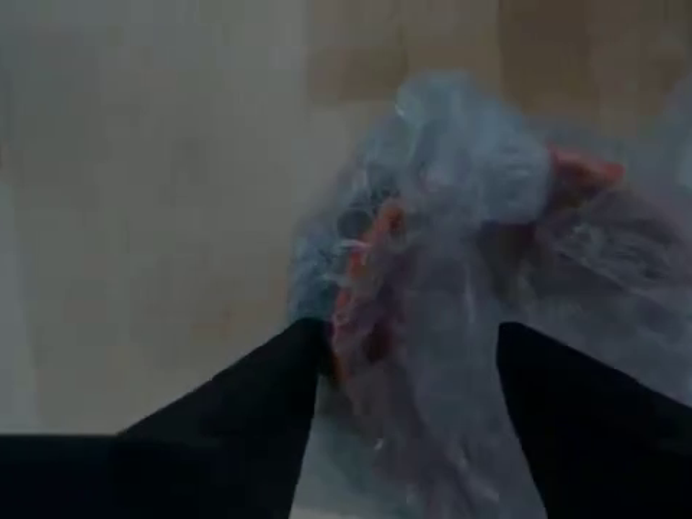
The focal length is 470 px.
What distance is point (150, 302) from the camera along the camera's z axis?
7.70 inches

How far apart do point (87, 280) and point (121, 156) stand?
53 mm

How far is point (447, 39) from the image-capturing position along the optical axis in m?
0.196

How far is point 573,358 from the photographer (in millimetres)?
81

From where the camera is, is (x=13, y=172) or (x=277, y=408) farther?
(x=13, y=172)

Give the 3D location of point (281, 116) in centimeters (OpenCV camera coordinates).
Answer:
(-2.6, -6.0, 19.5)

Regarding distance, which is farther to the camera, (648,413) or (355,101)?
(355,101)

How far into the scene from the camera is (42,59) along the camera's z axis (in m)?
0.190

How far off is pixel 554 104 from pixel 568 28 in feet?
0.110

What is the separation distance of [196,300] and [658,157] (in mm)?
207

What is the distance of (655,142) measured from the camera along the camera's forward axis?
0.198 metres

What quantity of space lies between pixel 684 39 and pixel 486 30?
3.52 inches

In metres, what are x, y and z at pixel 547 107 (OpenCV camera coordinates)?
(0.087, -0.066, 0.199)

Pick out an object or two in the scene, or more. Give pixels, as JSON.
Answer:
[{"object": "mug", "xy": [375, 290]}]

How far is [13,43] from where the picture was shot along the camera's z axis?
0.190 metres

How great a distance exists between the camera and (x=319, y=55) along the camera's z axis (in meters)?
0.195

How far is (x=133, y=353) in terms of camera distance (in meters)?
0.196
